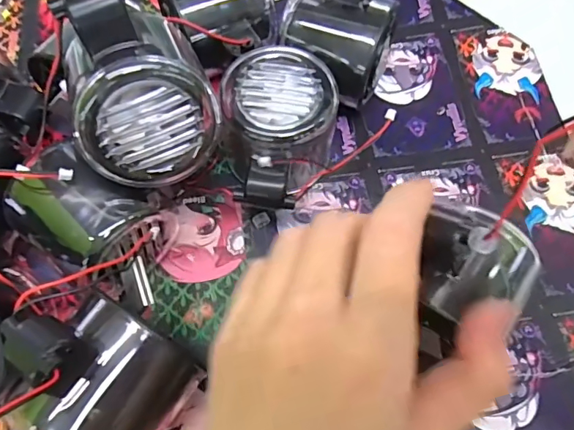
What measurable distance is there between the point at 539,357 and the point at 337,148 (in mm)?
147

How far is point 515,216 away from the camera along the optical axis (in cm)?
25.3

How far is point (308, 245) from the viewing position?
15.3 centimetres

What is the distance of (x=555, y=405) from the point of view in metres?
0.209

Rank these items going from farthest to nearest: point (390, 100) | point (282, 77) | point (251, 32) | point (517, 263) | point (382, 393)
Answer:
point (390, 100) → point (251, 32) → point (282, 77) → point (517, 263) → point (382, 393)

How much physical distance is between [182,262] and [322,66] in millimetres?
121

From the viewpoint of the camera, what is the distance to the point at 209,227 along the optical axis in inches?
9.78

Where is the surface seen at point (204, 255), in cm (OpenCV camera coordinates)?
(-4.2, 2.1, 24.2)

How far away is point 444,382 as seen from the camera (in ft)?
0.471

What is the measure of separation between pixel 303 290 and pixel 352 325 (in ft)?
0.064

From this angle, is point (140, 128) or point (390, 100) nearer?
point (140, 128)

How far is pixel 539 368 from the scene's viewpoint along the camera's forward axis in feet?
0.710

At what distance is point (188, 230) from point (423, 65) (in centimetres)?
17.7

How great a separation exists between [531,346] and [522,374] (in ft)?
0.047

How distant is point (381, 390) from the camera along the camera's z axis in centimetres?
12.2

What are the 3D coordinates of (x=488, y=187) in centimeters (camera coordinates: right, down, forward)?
(11.1, -1.5, 25.8)

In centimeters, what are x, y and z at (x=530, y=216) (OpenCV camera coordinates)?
(13.0, 0.1, 25.1)

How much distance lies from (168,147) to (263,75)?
0.062m

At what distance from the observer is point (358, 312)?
130mm

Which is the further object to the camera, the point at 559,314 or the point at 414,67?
the point at 414,67

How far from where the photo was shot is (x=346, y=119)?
279mm

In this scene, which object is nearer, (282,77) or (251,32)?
(282,77)

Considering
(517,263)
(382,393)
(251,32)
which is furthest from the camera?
(251,32)
